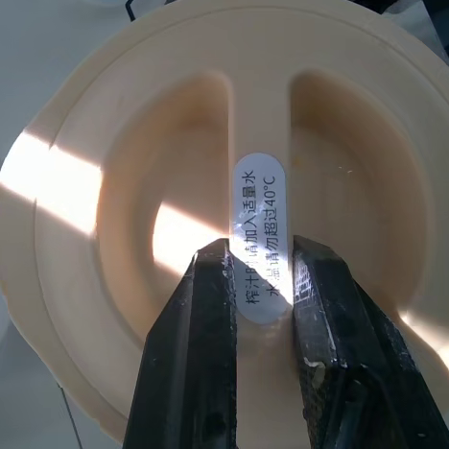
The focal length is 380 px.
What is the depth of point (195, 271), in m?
0.081
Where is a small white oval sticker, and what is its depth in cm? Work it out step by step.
Pixel: (259, 247)
Opposite edges: (254, 153), (264, 323)
Size in the image = sqrt((264 - 254)**2 + (323 - 153)**2) = 170 px
Physical size ~ 4.2 cm
Distance from the camera = focal length * physical size / size in the image = 380 * 4.2 / 170 = 9.4 cm
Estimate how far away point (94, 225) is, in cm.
10.4
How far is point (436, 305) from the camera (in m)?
0.095
